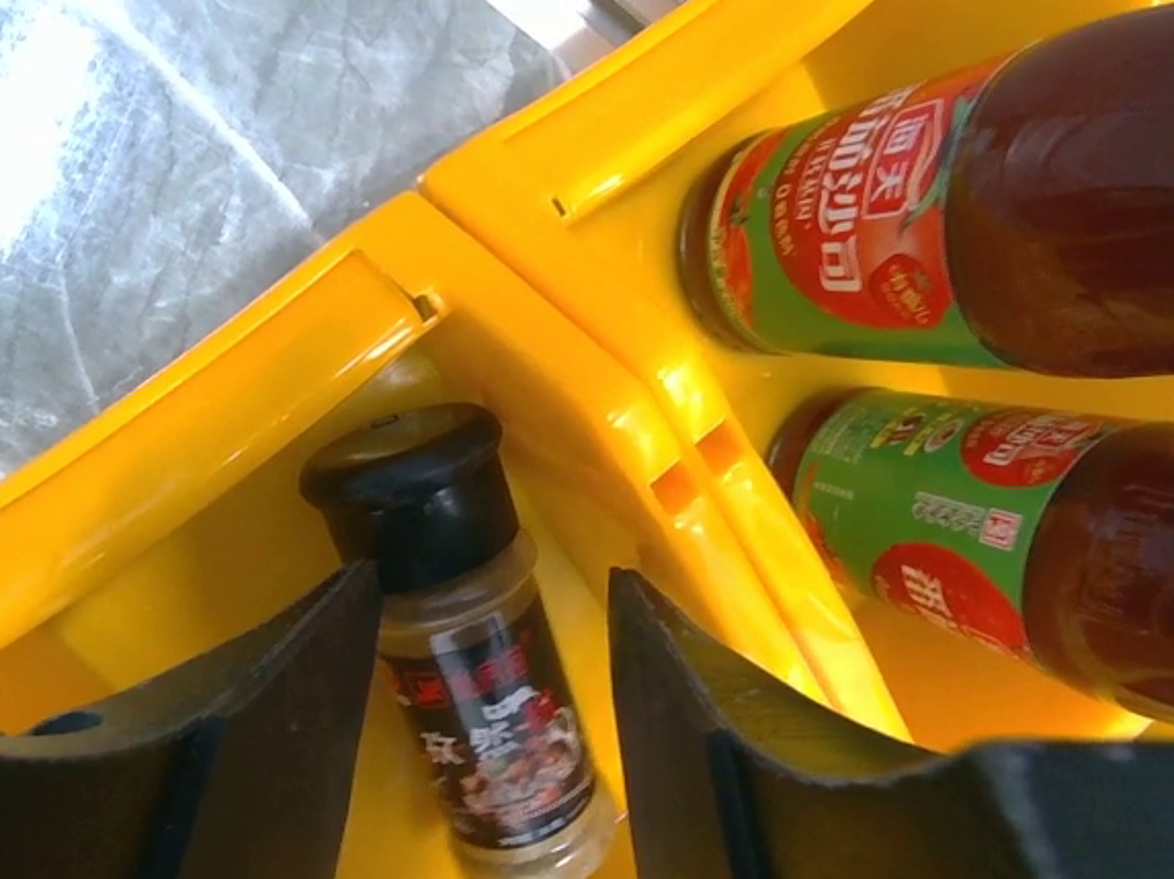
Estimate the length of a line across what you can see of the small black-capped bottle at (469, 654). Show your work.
True span ≈ 3.2 cm
Endpoints: (394, 687), (547, 622)
Apparent span = sqrt((547 - 394)^2 + (687 - 622)^2) = 166 px
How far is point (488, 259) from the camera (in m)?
0.13
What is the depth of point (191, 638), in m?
0.18
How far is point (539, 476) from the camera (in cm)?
16.2
